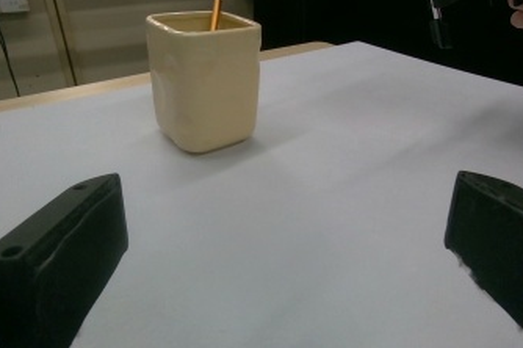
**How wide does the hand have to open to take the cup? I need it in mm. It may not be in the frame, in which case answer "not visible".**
96 mm.

